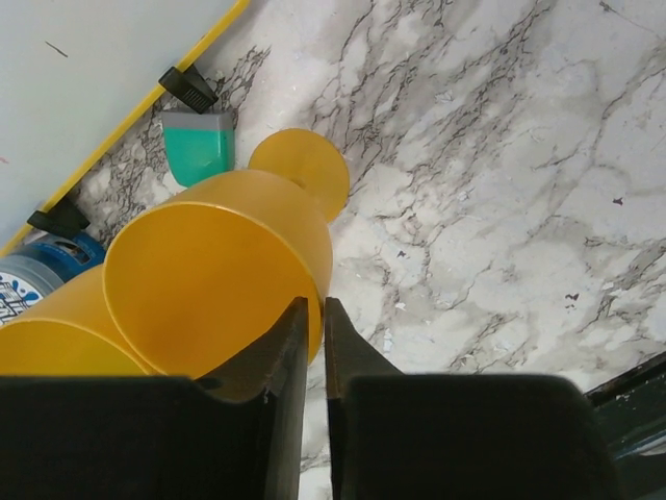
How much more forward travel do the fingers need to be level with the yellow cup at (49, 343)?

0.4 inches

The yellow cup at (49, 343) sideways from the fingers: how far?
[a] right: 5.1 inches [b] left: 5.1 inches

b

